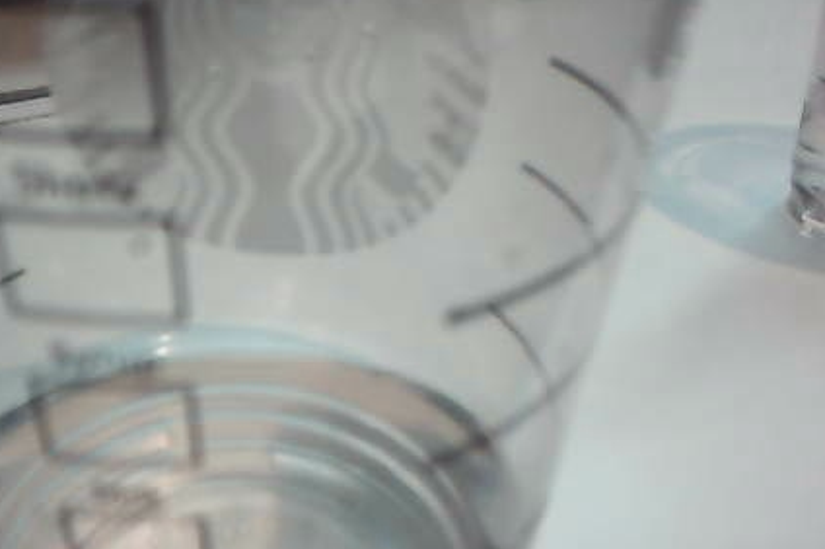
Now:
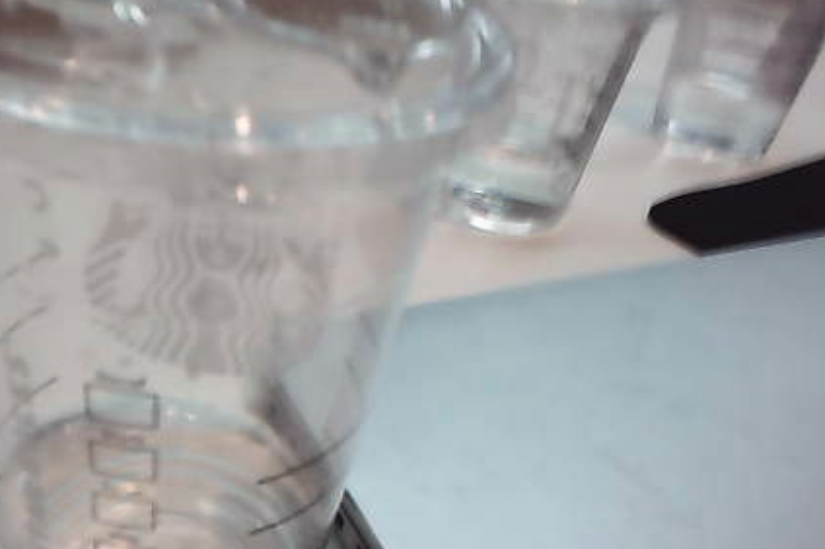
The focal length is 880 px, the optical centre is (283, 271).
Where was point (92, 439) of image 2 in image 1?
moved
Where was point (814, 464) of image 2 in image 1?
out of view
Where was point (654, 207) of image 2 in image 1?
out of view
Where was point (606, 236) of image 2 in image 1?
out of view
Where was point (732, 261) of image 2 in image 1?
out of view
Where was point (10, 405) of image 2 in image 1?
moved
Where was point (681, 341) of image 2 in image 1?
out of view
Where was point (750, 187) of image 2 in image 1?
out of view
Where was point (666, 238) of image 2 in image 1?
out of view
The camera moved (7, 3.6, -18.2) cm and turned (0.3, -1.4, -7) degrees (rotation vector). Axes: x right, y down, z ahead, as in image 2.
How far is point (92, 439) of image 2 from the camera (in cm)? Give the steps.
Match in image 1: it moved, so can't triangulate
Depth by eye ≈ 12.8 cm
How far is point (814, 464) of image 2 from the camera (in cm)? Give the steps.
Match in image 1: out of view, so can't triangulate
Depth by eye ≈ 25.8 cm
